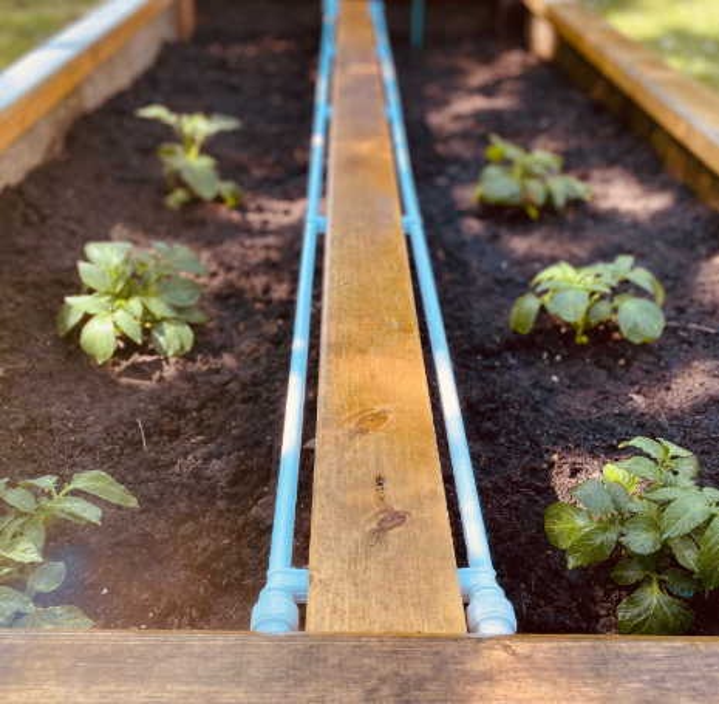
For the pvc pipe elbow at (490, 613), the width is 45 mm.
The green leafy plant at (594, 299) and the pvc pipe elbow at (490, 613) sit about 606 mm from each other.
